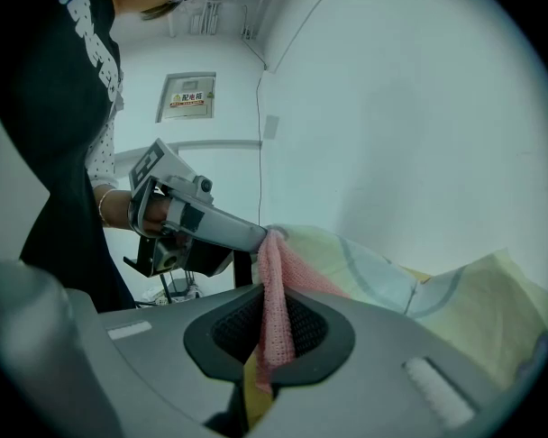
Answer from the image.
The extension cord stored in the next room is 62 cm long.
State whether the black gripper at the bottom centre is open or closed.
Partly open

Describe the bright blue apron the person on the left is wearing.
The garment on the person's front is black with white lettering, not bright blue.

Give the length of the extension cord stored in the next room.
The extension cord is 62 cm long.

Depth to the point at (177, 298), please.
738 millimetres

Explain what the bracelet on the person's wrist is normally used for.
A bracelet is normally worn on the wrist as jewellery.

